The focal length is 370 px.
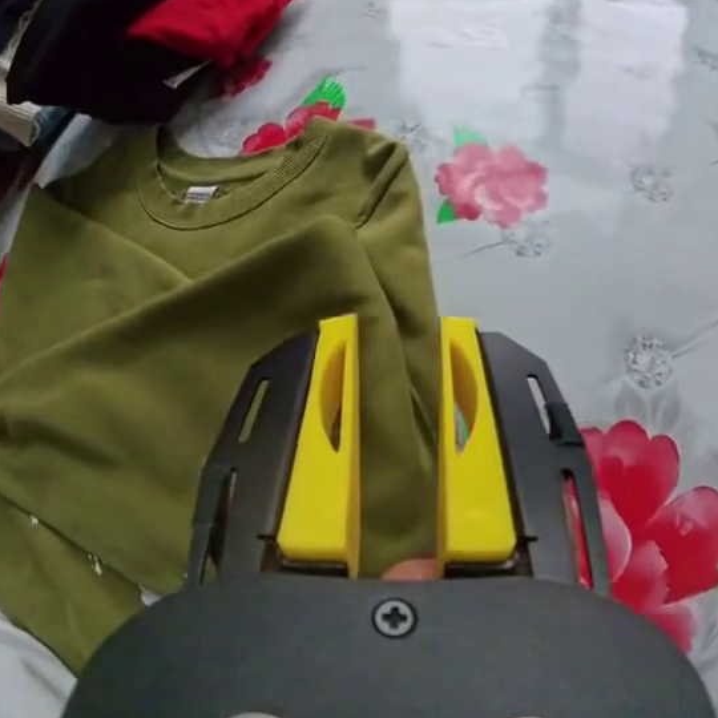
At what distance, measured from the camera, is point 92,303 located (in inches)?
12.19

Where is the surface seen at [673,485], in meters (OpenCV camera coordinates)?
(0.199, 0.087, 0.180)

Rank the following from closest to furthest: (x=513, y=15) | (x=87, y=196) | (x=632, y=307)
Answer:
1. (x=632, y=307)
2. (x=513, y=15)
3. (x=87, y=196)

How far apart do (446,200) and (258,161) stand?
0.585 ft

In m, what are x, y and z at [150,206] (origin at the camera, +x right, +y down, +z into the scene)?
(-0.217, -0.152, 0.329)

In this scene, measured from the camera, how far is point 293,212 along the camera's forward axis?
0.277 meters

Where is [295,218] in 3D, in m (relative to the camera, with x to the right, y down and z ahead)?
(-0.051, -0.109, 0.276)

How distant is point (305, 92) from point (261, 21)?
120 millimetres

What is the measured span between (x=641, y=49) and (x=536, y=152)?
22.3 centimetres

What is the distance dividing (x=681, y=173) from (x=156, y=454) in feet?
1.537

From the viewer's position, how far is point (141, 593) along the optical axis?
0.833 ft

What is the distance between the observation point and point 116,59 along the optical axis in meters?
0.278

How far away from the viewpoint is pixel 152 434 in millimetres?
251

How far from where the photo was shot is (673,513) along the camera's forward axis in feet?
0.577

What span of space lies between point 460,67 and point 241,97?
0.242 m

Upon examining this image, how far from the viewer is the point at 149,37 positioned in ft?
0.875

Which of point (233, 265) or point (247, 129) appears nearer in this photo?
point (233, 265)

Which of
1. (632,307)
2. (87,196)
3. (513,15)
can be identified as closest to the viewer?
(632,307)

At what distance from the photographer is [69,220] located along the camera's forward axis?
35.1 cm

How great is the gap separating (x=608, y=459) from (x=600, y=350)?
70 mm

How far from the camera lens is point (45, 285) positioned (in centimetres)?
34.4

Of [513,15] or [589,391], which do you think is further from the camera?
[513,15]
